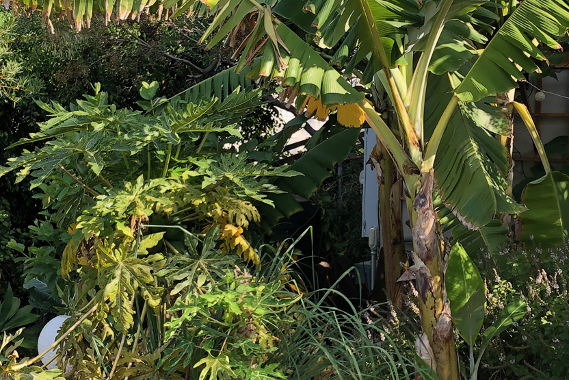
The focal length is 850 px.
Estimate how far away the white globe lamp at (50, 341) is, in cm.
513.7
